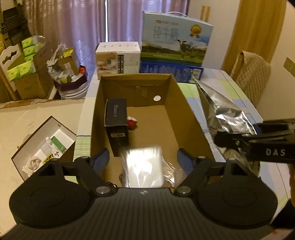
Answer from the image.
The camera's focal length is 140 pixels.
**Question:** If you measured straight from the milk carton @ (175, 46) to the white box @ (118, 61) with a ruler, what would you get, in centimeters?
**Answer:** 23.4 cm

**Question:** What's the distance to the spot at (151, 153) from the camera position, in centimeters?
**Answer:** 34.6 cm

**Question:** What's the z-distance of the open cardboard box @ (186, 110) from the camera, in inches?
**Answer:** 12.7 in

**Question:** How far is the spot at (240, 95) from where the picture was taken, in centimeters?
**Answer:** 60.0 cm

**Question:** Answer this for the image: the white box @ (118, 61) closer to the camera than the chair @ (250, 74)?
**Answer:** yep

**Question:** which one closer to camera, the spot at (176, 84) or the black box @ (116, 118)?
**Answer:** the black box @ (116, 118)

